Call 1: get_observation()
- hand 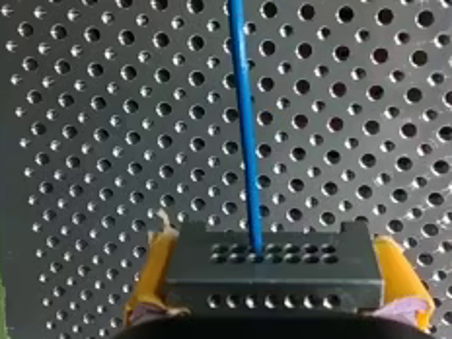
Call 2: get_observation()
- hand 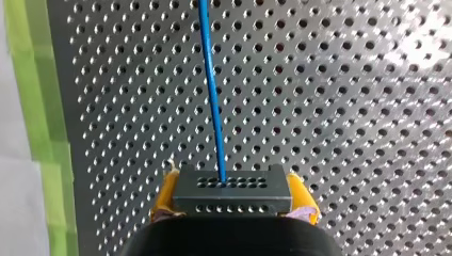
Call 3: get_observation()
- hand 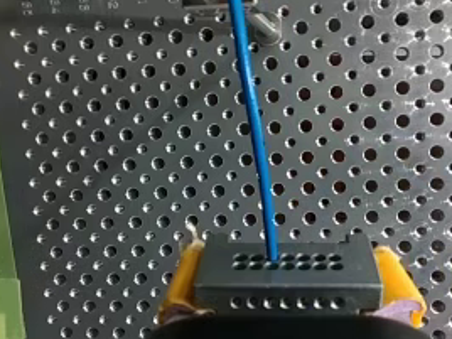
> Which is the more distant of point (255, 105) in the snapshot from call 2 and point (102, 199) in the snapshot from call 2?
point (102, 199) in the snapshot from call 2
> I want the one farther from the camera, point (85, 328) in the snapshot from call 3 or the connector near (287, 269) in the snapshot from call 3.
point (85, 328) in the snapshot from call 3
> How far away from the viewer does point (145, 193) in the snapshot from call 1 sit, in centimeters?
37.2cm
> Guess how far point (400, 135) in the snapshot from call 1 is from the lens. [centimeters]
32.0cm
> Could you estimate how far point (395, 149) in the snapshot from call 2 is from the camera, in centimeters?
31.4cm
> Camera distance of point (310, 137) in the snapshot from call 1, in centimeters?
33.2cm
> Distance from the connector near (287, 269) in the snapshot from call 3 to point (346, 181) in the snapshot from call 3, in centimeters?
21.5cm
